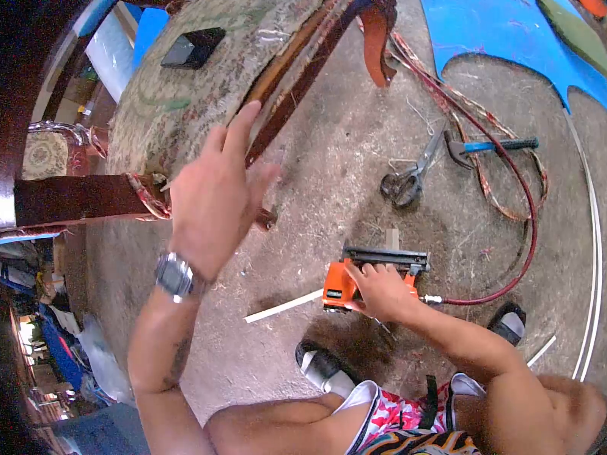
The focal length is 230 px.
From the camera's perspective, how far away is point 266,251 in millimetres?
638

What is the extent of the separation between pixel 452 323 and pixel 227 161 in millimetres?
360

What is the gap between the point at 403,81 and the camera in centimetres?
50.2

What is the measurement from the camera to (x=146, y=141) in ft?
0.933

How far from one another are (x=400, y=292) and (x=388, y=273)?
0.200ft

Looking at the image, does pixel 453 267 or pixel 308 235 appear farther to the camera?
pixel 308 235

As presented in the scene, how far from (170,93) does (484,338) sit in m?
0.609

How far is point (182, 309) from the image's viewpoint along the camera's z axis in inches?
6.88

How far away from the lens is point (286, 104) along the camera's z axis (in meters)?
0.255

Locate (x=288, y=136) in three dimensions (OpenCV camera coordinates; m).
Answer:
(-0.047, -0.258, 0.625)

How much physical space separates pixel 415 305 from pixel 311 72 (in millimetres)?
372

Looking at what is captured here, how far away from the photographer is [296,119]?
0.620 m

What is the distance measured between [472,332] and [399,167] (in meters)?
0.390

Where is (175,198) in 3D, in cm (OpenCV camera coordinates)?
(-10.8, -2.4, 17.4)

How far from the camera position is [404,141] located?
49.9cm

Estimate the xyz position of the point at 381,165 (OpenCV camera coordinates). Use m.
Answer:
(0.184, -0.148, 0.517)

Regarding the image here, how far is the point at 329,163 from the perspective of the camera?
0.572 m

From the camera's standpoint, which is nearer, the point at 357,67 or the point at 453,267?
the point at 453,267

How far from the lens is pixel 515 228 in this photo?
0.376 meters

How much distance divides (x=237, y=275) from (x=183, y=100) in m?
0.523
